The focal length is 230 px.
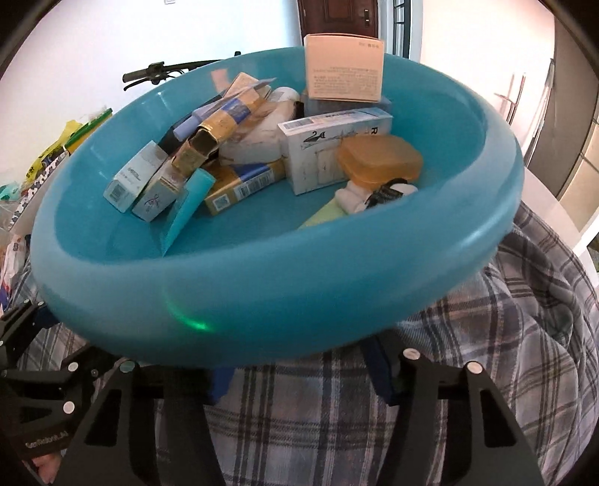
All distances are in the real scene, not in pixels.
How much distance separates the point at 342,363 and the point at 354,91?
0.185 metres

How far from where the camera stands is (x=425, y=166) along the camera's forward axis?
5.31 inches

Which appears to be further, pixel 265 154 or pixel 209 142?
pixel 265 154

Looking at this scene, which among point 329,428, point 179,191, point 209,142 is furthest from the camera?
point 179,191

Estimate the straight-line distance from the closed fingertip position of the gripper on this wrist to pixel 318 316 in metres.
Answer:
0.098

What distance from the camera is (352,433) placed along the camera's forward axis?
0.087 metres

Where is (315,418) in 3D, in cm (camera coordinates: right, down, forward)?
(0.9, 8.6, 9.5)

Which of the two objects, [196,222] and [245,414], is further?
[196,222]

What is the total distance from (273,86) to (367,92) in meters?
0.156

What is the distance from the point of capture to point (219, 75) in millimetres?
222

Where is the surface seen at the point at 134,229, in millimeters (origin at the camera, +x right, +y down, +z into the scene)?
(-135, -17, 155)

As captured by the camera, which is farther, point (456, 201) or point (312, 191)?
point (312, 191)

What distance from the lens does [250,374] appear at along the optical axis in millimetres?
111

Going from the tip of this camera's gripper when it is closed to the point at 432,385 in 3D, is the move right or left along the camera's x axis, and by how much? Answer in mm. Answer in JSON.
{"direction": "right", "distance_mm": 42}

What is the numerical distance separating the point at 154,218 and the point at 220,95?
14.5 cm

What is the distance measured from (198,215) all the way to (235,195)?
0.120 feet

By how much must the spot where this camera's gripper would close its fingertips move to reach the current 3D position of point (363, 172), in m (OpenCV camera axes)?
(0.040, -0.085, 0.006)

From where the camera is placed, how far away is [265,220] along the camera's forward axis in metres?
0.169

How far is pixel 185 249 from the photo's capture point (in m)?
0.162

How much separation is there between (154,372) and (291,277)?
0.244 ft

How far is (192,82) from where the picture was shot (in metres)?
0.211

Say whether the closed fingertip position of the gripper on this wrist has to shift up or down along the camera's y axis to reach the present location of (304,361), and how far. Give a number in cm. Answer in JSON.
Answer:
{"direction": "down", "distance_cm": 2.3}

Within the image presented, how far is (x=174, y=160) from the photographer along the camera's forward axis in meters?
0.145

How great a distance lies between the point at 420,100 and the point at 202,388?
233 millimetres

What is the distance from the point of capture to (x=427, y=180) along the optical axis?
0.418 feet

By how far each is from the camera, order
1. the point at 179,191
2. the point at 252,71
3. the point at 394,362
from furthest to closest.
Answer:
the point at 252,71
the point at 179,191
the point at 394,362

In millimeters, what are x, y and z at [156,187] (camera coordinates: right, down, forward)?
(-107, -47, 146)
